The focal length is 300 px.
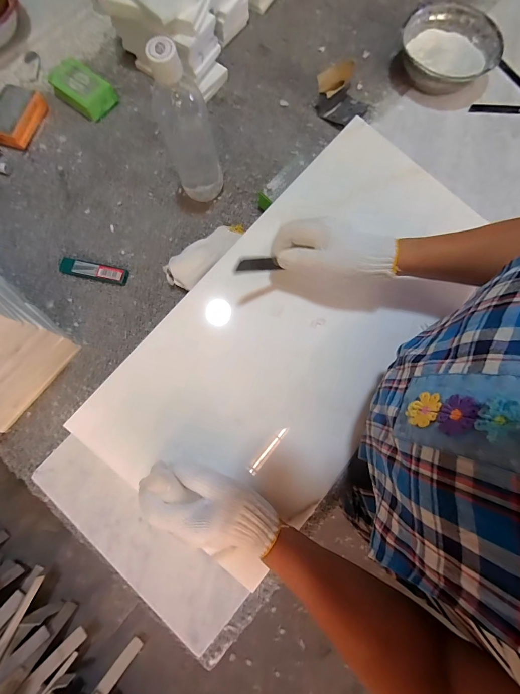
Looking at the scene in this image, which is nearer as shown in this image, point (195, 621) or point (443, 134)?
point (195, 621)

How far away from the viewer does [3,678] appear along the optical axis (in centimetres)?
80.6

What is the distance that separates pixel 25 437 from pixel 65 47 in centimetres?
70.1

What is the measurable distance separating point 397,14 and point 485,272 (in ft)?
2.137

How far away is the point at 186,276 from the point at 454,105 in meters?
0.565

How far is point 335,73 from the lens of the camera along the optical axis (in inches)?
19.42

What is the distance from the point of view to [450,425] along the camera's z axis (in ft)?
0.593

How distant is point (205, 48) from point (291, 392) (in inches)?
22.96

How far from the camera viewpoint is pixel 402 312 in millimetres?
427

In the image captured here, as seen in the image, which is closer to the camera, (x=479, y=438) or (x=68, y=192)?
(x=479, y=438)

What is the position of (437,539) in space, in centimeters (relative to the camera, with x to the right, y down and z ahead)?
(10.1, 10.9, 17.3)

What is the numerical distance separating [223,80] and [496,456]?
69.2cm

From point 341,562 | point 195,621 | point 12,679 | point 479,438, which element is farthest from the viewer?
point 12,679

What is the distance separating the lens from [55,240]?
1.591 ft

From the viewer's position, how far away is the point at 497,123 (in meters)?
0.531

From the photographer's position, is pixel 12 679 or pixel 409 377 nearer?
pixel 409 377

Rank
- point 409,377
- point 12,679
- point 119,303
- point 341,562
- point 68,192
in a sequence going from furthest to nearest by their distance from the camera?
point 12,679
point 68,192
point 119,303
point 341,562
point 409,377

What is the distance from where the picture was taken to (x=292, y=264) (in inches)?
14.43

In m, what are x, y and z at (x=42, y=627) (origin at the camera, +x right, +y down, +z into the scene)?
(-0.655, 0.843, 0.917)

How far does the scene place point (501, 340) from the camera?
0.186m

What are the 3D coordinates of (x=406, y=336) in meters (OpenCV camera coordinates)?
(0.204, -0.014, 0.424)

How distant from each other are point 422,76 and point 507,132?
0.178 metres

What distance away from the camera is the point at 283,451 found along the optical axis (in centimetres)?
39.2
